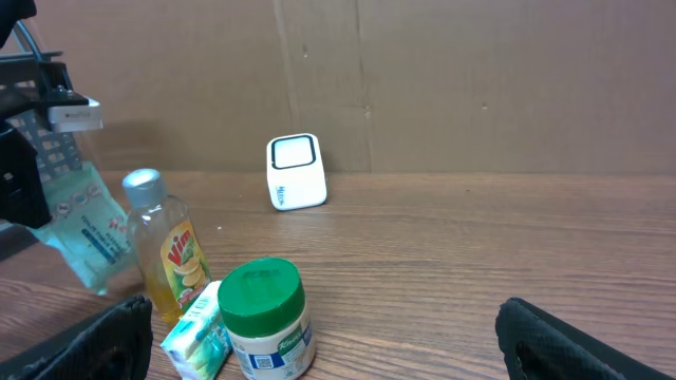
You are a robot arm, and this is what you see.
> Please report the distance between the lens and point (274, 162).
56.2cm
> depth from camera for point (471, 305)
33.0cm
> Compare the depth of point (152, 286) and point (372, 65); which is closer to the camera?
Point (152, 286)
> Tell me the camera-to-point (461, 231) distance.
44.4cm
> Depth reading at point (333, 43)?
57.6cm
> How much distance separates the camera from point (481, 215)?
47.2cm
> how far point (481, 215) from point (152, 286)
40.7cm
